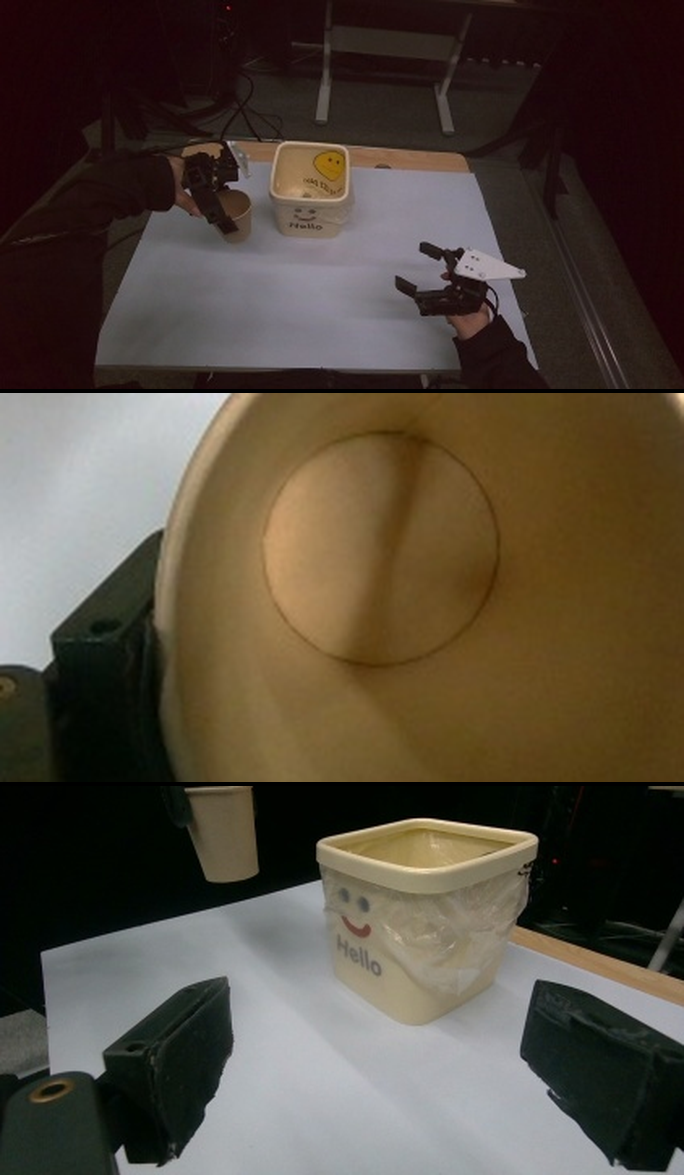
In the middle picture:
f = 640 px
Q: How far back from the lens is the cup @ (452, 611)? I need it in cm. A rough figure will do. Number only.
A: 14
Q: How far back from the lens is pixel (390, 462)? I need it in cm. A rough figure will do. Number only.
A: 13
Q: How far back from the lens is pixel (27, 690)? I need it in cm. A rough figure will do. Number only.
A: 7
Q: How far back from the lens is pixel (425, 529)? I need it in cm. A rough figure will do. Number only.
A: 14
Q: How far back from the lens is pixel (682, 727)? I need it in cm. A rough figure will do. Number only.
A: 7
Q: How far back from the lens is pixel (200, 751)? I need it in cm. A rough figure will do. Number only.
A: 8
